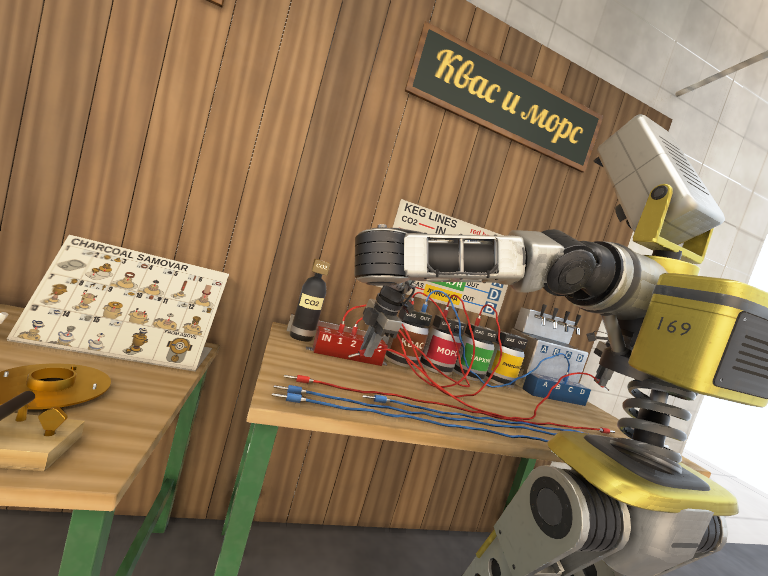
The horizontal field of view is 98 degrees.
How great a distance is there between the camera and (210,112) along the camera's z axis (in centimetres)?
105.1

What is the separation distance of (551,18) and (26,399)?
1895 millimetres

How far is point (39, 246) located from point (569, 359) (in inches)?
72.35

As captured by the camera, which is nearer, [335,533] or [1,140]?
[1,140]

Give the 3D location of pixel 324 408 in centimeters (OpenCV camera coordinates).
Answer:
(-12.2, 24.6, 68.0)

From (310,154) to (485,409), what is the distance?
989 mm

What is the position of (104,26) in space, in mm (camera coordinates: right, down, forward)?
(-801, -749, 953)

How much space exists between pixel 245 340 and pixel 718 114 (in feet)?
7.707

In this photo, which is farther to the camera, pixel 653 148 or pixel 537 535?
pixel 653 148

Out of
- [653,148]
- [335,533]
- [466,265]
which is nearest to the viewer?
[466,265]

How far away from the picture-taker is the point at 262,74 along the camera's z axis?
1.071 m

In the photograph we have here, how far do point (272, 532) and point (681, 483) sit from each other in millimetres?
1337

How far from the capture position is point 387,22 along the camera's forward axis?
114.0 centimetres

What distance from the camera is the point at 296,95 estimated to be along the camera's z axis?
1105 millimetres

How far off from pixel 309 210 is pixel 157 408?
28.97 inches

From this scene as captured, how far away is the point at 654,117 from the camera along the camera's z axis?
58.17 inches

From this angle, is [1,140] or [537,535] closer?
[537,535]

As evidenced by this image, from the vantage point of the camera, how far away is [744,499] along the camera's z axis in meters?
2.928

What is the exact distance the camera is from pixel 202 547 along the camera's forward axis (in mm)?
1145

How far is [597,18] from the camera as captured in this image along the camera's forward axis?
1346 millimetres

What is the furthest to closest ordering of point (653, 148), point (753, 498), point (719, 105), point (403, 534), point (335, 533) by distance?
point (753, 498) → point (719, 105) → point (403, 534) → point (335, 533) → point (653, 148)

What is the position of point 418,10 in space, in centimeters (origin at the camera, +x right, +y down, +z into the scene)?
(12.0, -96.7, 115.9)

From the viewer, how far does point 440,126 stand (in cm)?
125.0
